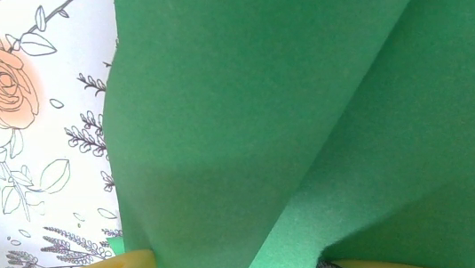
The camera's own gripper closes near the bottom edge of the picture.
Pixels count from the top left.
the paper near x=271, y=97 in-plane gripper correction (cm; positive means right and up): (0.4, 4.8)
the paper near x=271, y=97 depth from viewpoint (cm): 7.0
